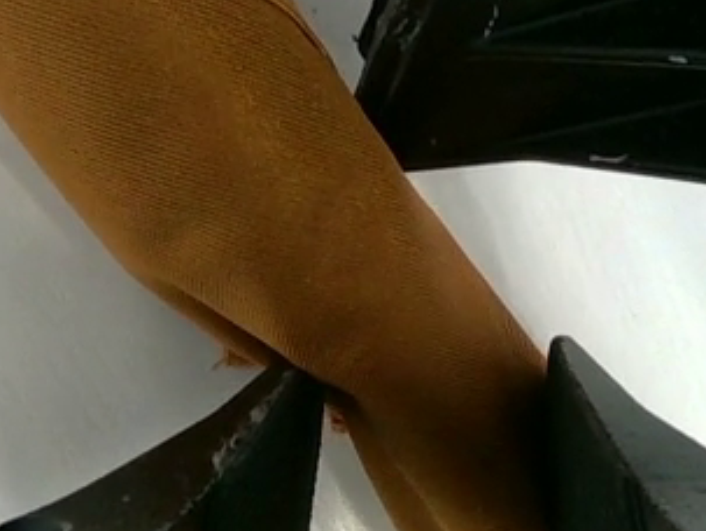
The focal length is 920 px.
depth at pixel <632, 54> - 4.2 in
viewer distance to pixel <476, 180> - 6.4 in
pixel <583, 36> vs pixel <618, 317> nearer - pixel <583, 36>
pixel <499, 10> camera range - 4.2 in
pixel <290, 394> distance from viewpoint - 4.8 in
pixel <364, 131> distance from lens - 5.0 in
